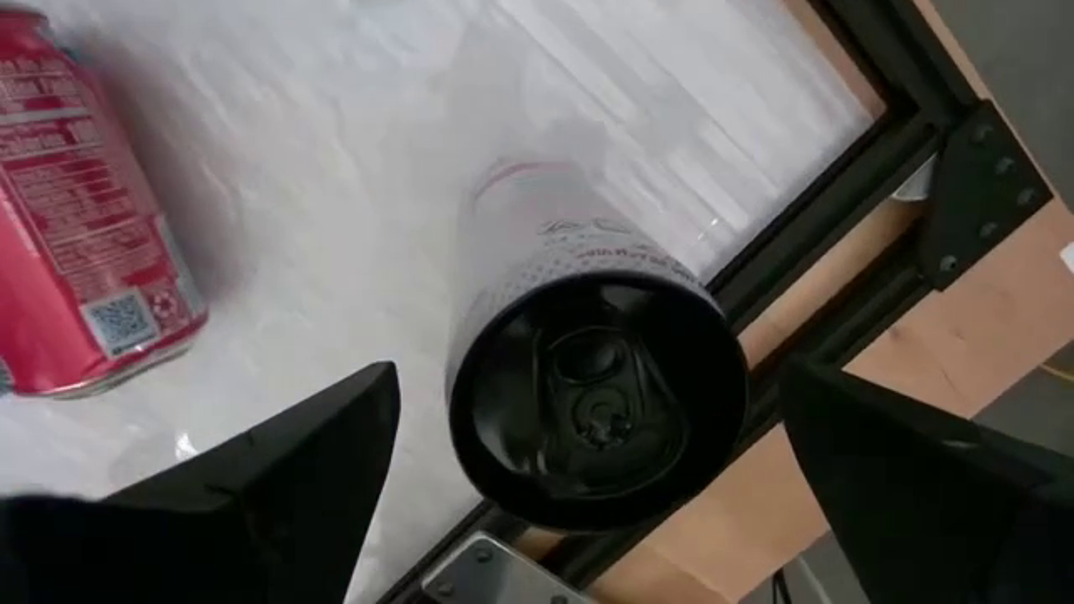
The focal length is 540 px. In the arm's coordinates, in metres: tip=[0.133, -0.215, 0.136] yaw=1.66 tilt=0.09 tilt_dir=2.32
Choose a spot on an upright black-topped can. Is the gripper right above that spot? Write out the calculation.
Upright black-topped can: at (598, 395)
Where the gripper would land: (589, 394)
Offset right in the image ≈ 0.001 m
Offset up in the image ≈ 0.006 m
Image right, in the arm's axes = (cos(yaw), sin(yaw)) = (cos(1.66), sin(1.66)) = (-0.089, 0.996)
Image up, in the arm's axes = (-sin(yaw), cos(yaw)) = (-0.996, -0.089)
Move = offset right × image right + offset up × image up = 0.001 × (-0.089, 0.996) + 0.006 × (-0.996, -0.089) = (-0.006, 0.000) m
Target = tip + move = (0.133, -0.215) + (-0.006, 0.000) = (0.127, -0.215) m
Distance to move = √((-0.006)² + 0.000²) = 0.006 m
Lined up (within 0.02 m)? 0.006 < 0.02, so yes
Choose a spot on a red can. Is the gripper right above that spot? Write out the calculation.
Red can: at (76, 218)
Where the gripper would land: (589, 394)
Offset right in the image ≈ -0.153 m
Offset up in the image ≈ 0.024 m
Image right, in the arm's axes = (cos(yaw), sin(yaw)) = (cos(1.66), sin(1.66)) = (-0.089, 0.996)
Image up, in the arm's axes = (-sin(yaw), cos(yaw)) = (-0.996, -0.089)
Move = offset right × image right + offset up × image up = -0.153 × (-0.089, 0.996) + 0.024 × (-0.996, -0.089) = (-0.010, -0.155) m
Target = tip + move = (0.133, -0.215) + (-0.010, -0.155) = (0.123, -0.370) m
Distance to move = √((-0.010)² + (-0.155)²) = 0.155 m
Lined up (within 0.02 m)? 0.155 ≥ 0.02, so no
